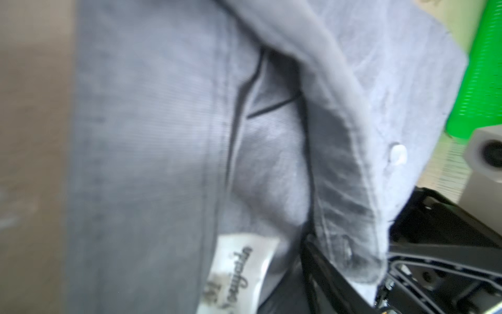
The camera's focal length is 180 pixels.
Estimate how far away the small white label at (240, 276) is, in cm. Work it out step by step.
True size ≈ 2.5 cm
Endpoints: (210, 268), (262, 283)
Apparent size = sqrt((262 - 210)^2 + (283 - 268)^2) = 54 px
Depth = focal length * true size / apparent size = 180 * 2.5 / 54 = 8.3 cm
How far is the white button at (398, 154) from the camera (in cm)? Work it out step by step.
True size ≈ 1.6 cm
Endpoints: (398, 144), (398, 165)
Apparent size = 165 - 144 = 21 px
Depth = focal length * true size / apparent size = 180 * 1.6 / 21 = 13.7 cm
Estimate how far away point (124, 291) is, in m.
0.073
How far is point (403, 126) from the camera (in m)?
0.126
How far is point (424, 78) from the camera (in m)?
0.127
